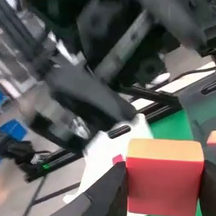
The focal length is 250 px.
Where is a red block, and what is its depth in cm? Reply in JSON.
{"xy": [165, 177], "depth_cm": 8.8}
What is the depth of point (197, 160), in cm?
8.4
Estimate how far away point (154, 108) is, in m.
0.604
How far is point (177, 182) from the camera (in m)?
0.088
